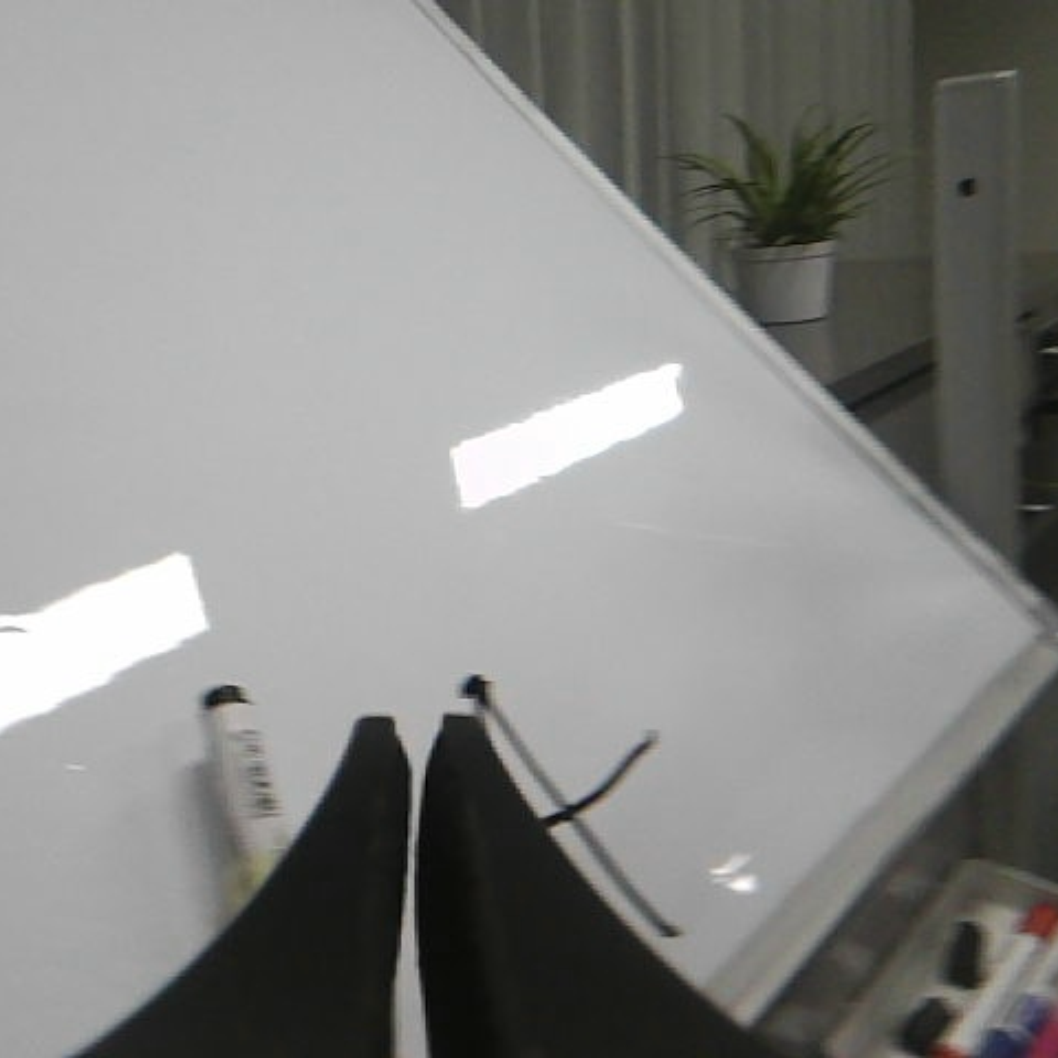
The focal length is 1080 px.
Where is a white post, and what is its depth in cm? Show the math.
Location: (977, 289)
Edges: (973, 76), (984, 537)
Apparent span = sqrt((984 - 973)**2 + (537 - 76)**2) = 461 px
Real span ~ 24.6 cm
Depth = focal length * real span / apparent span = 1080 * 24.6 / 461 = 57.6 cm
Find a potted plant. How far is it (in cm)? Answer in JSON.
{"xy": [787, 221], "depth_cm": 187.1}
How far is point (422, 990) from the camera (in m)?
0.101
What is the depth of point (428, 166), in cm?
59.3
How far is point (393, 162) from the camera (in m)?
0.579
